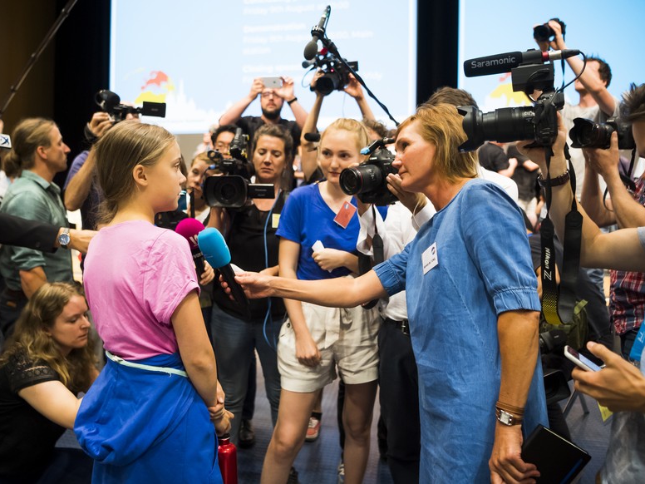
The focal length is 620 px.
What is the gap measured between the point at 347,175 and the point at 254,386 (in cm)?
171

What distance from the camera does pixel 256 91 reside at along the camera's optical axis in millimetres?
3614

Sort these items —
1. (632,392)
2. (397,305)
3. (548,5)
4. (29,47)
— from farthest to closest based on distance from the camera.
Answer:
(29,47) > (548,5) > (397,305) > (632,392)

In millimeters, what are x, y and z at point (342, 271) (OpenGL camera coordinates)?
(77, -112, -2340)

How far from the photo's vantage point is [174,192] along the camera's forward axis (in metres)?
1.55

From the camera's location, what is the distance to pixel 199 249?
1.71 m

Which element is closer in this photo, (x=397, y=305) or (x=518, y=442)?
(x=518, y=442)

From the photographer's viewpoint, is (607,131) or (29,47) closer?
(607,131)

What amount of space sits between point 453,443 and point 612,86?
3.83 metres

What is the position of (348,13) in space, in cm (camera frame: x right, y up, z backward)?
(22, 191, -517)

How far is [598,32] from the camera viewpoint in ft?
14.9

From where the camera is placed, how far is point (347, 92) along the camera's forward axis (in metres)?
2.92

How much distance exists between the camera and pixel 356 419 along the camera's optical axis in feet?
7.51

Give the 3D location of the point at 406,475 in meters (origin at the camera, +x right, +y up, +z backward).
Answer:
(0.29, -0.80, -2.12)

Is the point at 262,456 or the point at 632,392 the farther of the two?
the point at 262,456

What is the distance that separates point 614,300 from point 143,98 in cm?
494

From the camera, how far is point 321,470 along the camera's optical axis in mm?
2854

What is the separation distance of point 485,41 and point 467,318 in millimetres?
4074

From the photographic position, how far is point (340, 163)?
2.37 meters

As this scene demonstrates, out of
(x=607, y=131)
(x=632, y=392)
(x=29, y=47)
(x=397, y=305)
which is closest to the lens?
(x=632, y=392)

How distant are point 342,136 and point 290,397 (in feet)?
3.26

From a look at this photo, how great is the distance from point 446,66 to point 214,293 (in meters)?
3.42

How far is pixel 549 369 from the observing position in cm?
216
